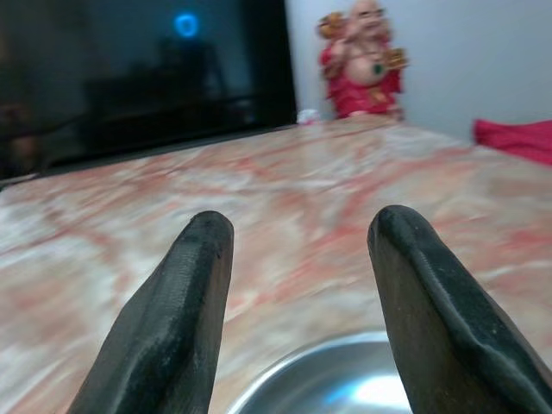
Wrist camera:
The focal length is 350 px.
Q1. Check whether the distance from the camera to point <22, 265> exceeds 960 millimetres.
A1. No.

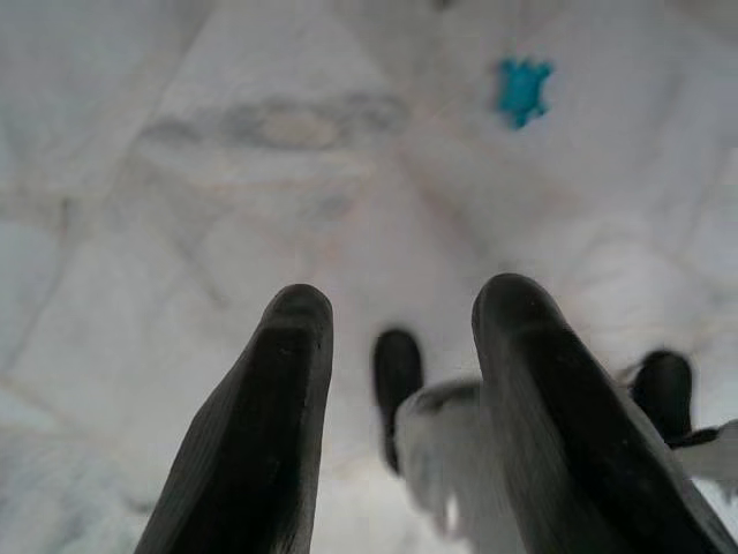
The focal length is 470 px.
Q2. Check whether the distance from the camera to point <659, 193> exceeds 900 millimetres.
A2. No.

